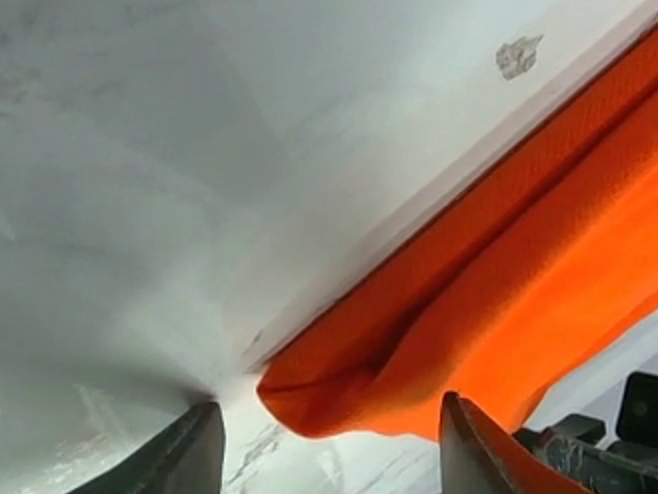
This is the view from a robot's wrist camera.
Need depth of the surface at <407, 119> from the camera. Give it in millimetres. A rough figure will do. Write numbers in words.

one hundred eight millimetres

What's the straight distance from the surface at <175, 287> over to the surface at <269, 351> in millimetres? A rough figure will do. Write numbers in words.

forty-one millimetres

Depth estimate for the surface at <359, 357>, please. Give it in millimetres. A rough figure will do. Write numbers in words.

one hundred forty-seven millimetres

